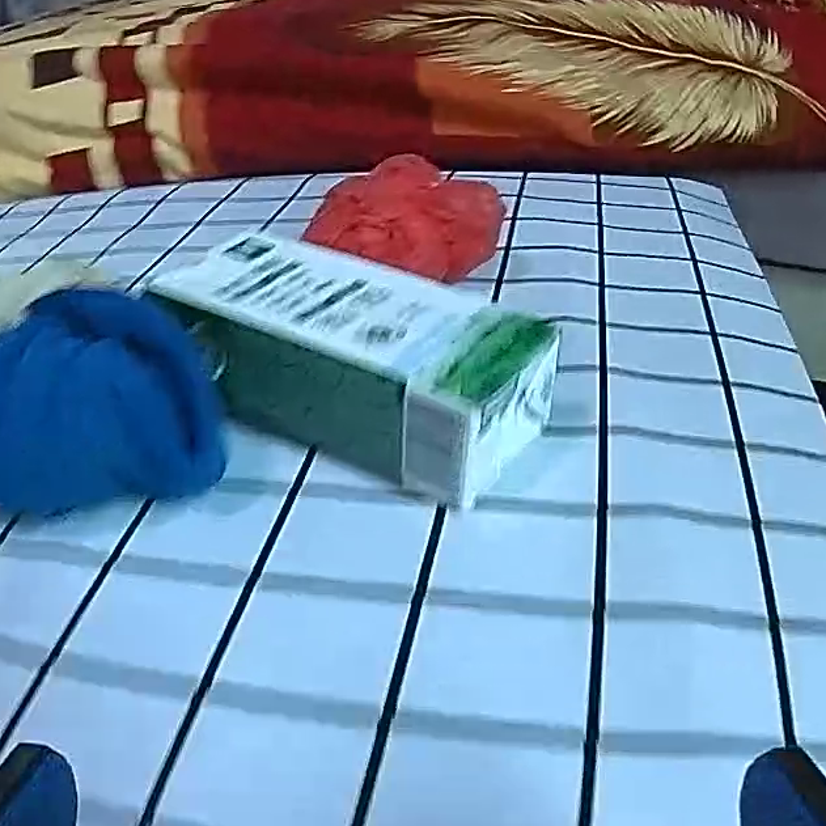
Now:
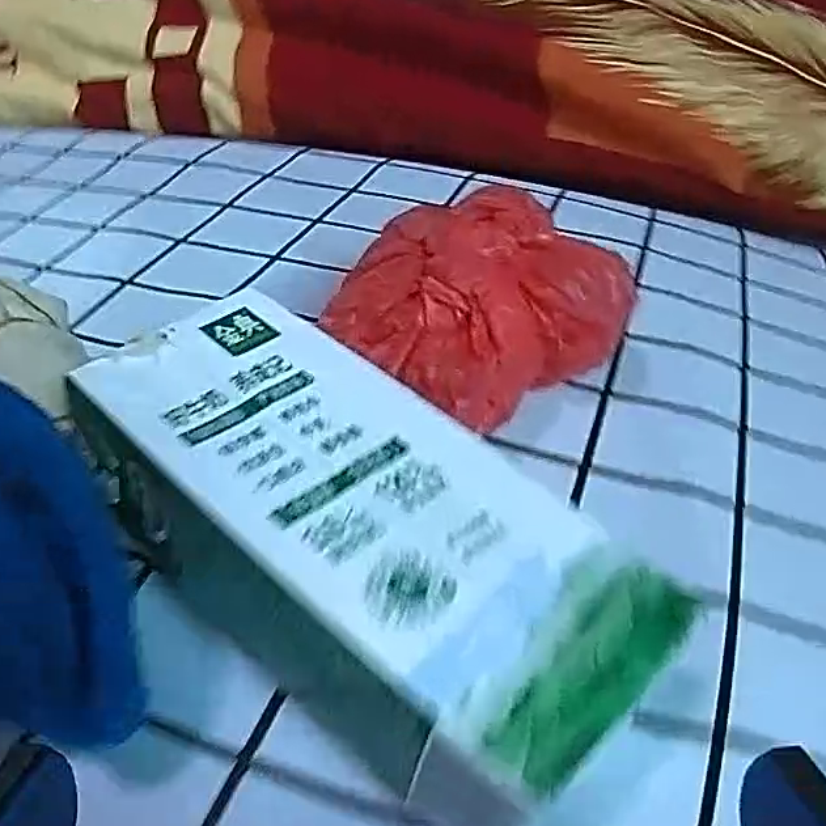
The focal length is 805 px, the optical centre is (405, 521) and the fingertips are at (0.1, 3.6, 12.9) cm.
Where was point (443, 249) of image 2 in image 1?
[367, 197]
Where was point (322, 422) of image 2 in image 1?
[312, 279]
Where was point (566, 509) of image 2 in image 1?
[465, 294]
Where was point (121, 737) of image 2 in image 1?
[216, 475]
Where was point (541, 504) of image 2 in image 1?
[450, 297]
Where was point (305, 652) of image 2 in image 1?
[323, 415]
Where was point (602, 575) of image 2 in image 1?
[493, 318]
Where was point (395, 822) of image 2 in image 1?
[397, 497]
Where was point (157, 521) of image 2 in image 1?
[215, 363]
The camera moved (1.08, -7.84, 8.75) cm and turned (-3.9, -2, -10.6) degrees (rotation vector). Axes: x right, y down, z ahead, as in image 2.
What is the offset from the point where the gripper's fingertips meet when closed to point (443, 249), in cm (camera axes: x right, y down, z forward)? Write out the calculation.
In image 1: (367, 197)
Lens distortion: too large to triangulate
Estimated depth ≈ 21.4 cm
Right of the camera ≈ 1.0 cm
Down from the camera ≈ -7.5 cm
From the fingertips = (right, down, depth) − fingertips = (1.0, -7.5, 21.4) − (0.1, 3.6, 12.9) = (0.9, -11.1, 8.5) cm
Between the fingers? no
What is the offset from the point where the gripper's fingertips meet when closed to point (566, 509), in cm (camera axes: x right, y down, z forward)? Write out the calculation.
In image 1: (465, 294)
Lens distortion: small
Without the rotation = (465, 294) rotated by (3.9, 2, 10.6) degrees = (542, 251)
Shift in y = 251 − 509 = -258 px
Pixels from centre = 251 − 521 = -270 px
Depth = (focal length × move down − pixels from centre × move ahead) ÷ shift = (805 × (-7.84) − (-270) × 8.75) ÷ (-258) = (-6311.2 − (-2362.5)) ÷ (-258) = -3948.7 ÷ (-258) = 15.3 cm
Right of the camera = (x − centre x) × depth ÷ focal length = (566 − 405) × 15.3 ÷ 805 = 3.1 cm
Down from the camera = (y − centre y) × depth ÷ focal length = (509 − 521) × 15.3 ÷ 805 = -0.2 cm
From the fingertips = (right, down, depth) − fingertips = (3.1, -0.2, 15.3) − (0.1, 3.6, 12.9) = (3.0, -3.8, 2.4) cm
Between the fingers? no
